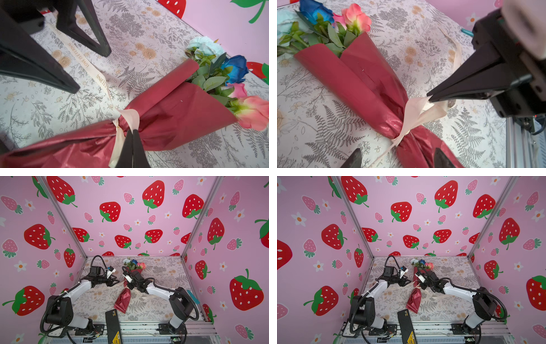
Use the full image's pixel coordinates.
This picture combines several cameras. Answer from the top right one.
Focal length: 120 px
camera to the surface at 460,44 distance pls
a. 10.0 in b. 44.8 in c. 21.2 in d. 95.0 in
c
Please determine whether the surface at 377,104 is closer to the camera than the surface at 425,5.
a. Yes b. No
a
I need to know which is nearer the camera, the surface at 480,136 or the surface at 522,107.
a. the surface at 480,136 b. the surface at 522,107
b
What's the distance to the surface at 424,83 from the camera position?
a. 13.7 in b. 6.4 in c. 9.4 in d. 20.1 in
a
From this vantage point, how far off is the surface at 469,117?
a. 6.9 in b. 56.3 in c. 13.8 in d. 27.9 in
c
